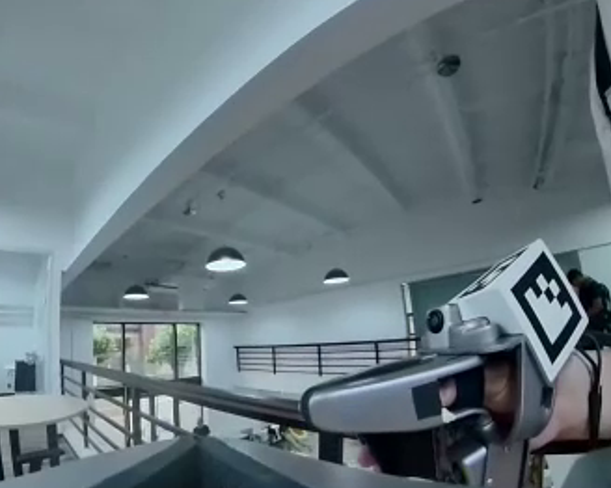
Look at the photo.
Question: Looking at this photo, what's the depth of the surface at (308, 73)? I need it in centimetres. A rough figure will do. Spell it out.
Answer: One hundred eleven centimetres

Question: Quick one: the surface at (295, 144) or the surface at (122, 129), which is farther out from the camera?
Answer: The surface at (295, 144)

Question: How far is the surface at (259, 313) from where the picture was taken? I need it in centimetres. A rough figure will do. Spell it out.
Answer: Seven hundred ninety-six centimetres

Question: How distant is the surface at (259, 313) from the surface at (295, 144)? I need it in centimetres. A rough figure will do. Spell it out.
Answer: Five hundred thirty-two centimetres

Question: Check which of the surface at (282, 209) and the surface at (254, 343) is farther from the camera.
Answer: The surface at (254, 343)

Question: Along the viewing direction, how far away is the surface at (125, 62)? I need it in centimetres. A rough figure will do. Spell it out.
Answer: Two hundred fourteen centimetres

